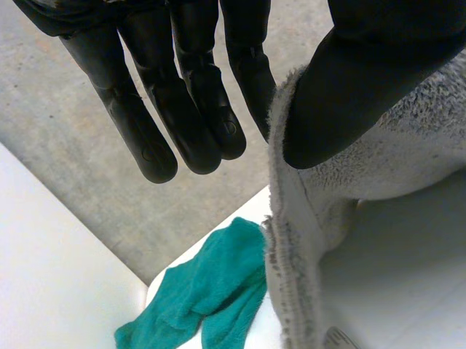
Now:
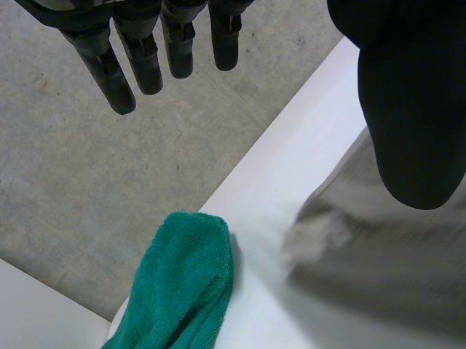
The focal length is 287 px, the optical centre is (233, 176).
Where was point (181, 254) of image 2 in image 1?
[242, 250]
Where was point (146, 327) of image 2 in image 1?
[206, 295]
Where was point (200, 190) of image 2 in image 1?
[239, 195]
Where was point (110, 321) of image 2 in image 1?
[147, 285]
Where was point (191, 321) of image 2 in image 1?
[240, 297]
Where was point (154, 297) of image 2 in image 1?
[218, 276]
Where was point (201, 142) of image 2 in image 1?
[248, 156]
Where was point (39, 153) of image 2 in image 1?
[121, 141]
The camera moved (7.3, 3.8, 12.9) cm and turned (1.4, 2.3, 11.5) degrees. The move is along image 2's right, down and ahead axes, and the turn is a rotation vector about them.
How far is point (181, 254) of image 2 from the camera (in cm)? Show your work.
In image 1: (242, 250)
Lens distortion: small
With the camera's turn undone = (242, 250) rotated by (-1.4, -2.3, -11.5) degrees = (246, 255)
Shift in x = 246 - 181 = 65 px
Pixels from centre = 246 - 233 = 13 px
Depth = (focal length * move right - pixels from centre * move ahead) / shift = (287 * 7.3 - 13 * 12.9) / 65 = (2095.1 - 167.7) / 65 = 1927.4 / 65 = 29.7 cm
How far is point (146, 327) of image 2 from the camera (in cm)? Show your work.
In image 1: (206, 295)
Lens distortion: small
With the camera's turn undone = (206, 295) rotated by (-1.4, -2.3, -11.5) degrees = (219, 308)
Shift in x = 219 - 146 = 73 px
Pixels from centre = 219 - 233 = -14 px
Depth = (focal length * move right - pixels from centre * move ahead) / shift = (287 * 7.3 - (-14) * 12.9) / 73 = (2095.1 - (-180.6)) / 73 = 2275.7 / 73 = 31.2 cm
